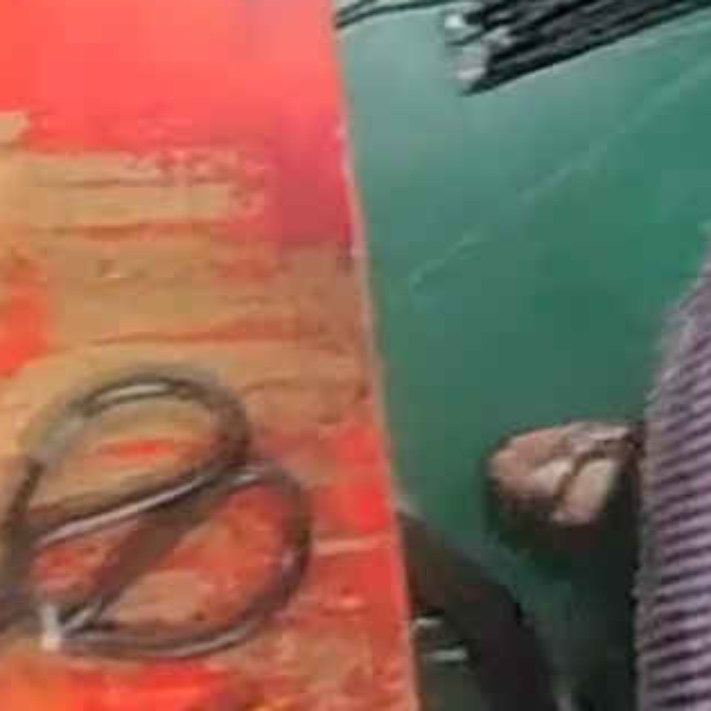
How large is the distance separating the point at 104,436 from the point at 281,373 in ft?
0.243

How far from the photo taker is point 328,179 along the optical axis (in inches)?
28.83

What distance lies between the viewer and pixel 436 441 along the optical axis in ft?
4.807

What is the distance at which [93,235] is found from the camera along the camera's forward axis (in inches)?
28.22

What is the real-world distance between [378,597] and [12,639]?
139 mm

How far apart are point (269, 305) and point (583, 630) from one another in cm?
76.8

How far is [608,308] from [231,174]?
34.50 inches

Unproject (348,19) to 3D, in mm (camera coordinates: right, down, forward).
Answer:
(-7, -312, 1624)

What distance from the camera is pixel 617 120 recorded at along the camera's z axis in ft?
5.332

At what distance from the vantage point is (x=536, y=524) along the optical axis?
55.86 inches

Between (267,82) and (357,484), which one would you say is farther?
(267,82)

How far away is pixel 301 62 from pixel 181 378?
0.158 m

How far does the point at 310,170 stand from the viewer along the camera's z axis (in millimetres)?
734

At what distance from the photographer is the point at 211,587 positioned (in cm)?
65.6

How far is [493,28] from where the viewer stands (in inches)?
64.01

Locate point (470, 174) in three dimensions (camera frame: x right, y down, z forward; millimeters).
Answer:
(105, -164, 1596)

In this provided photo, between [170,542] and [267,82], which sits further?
[267,82]

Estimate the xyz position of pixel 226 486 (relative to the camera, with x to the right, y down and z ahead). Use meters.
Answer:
(-0.050, 0.051, 0.673)

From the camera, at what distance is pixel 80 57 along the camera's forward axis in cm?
74.8

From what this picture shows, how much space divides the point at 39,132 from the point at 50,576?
19.5 centimetres
